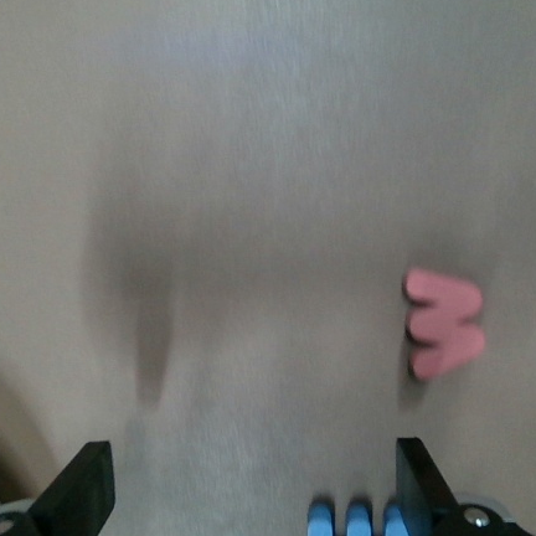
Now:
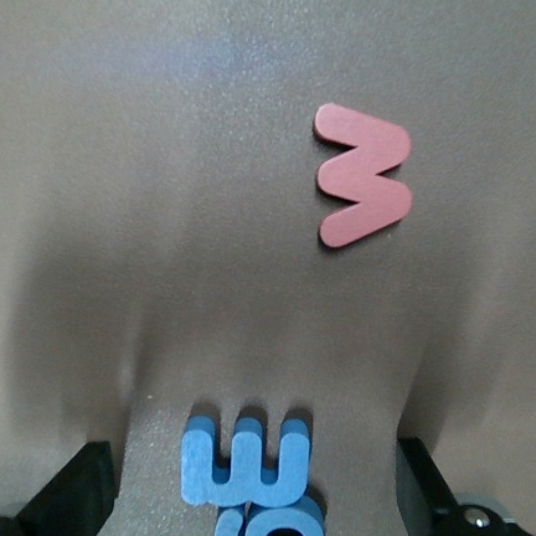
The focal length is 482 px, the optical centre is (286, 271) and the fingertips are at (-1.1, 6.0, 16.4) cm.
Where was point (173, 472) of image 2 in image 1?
out of view
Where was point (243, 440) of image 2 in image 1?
[356, 528]
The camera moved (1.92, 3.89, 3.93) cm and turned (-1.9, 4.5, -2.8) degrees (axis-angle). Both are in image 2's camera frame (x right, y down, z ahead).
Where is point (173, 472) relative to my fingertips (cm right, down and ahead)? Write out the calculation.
Same point in image 1: out of view, so can't triangulate
Depth by eye ~ 14.4 cm
Right of the camera = (x - centre x) * depth / focal length = (173 - 286) * 14.4 / 482 = -3.4 cm
Down from the camera = (y - centre y) * depth / focal length = (472 - 271) * 14.4 / 482 = 6.0 cm
From the fingertips = (right, down, depth) - fingertips = (-3.4, 6.0, 14.4) - (-1.1, 6.0, 16.4) = (-2.3, 0.0, -2.0) cm
Between the fingers? maybe
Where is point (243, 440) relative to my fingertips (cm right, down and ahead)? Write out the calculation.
Same point in image 1: (356, 528)
Lens distortion: small
Without the rotation = (356, 528) rotated by (1.9, -4.5, 2.8) degrees = (305, 508)
Shift in y = 508 - 440 = 68 px
Pixels from centre = 508 - 271 = 237 px
Depth = (focal length * move down - pixels from centre * move ahead) / shift = (482 * 3.89 - 237 * 3.93) / 68 = (1874.98 - 931.41) / 68 = 943.57 / 68 = 13.9 cm
Right of the camera = (x - centre x) * depth / focal length = (243 - 286) * 13.9 / 482 = -1.2 cm
Down from the camera = (y - centre y) * depth / focal length = (440 - 271) * 13.9 / 482 = 4.9 cm
From the fingertips = (right, down, depth) - fingertips = (-1.2, 4.9, 13.9) - (-1.1, 6.0, 16.4) = (-0.1, -1.1, -2.5) cm
Between the fingers? maybe
